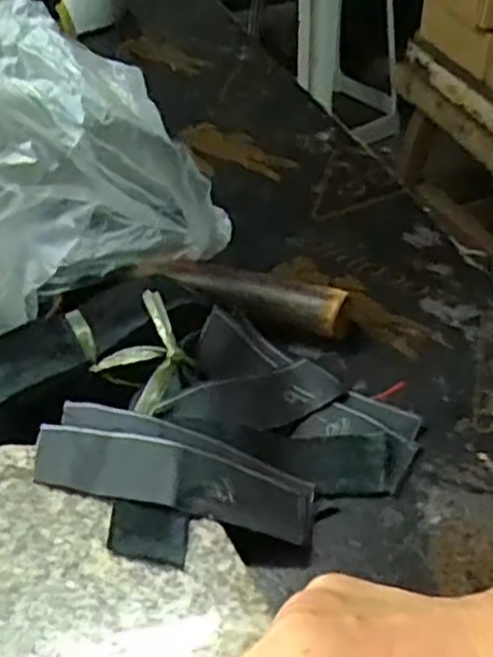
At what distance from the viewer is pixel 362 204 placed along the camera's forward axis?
20.27 inches

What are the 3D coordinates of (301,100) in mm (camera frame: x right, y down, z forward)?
(45, -185, 648)

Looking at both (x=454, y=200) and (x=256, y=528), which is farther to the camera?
(x=454, y=200)

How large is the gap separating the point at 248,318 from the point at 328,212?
4.89 inches

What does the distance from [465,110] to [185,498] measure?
3.679 feet

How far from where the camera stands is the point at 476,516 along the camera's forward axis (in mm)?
332

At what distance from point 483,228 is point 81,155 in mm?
1242

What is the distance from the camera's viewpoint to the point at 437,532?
32.8 cm

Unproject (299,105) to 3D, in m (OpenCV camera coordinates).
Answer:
(0.043, -0.178, 0.638)

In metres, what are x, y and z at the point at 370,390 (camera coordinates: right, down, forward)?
(0.063, 0.032, 0.392)

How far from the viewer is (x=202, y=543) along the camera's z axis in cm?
30.8

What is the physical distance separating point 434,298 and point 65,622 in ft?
0.883

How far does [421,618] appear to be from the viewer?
0.221 meters

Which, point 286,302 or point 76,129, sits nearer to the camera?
point 76,129

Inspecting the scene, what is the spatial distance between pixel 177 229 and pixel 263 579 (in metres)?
0.199

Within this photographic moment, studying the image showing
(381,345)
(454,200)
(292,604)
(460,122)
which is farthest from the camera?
(454,200)

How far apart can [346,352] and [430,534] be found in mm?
119

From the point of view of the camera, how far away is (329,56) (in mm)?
2325

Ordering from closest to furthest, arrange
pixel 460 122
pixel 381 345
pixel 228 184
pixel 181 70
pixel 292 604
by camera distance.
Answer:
pixel 292 604 → pixel 381 345 → pixel 228 184 → pixel 181 70 → pixel 460 122

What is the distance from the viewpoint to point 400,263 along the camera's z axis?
47.9 centimetres

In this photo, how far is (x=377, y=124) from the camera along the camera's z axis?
2292mm

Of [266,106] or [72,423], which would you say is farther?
[266,106]

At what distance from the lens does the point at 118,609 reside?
0.289 metres
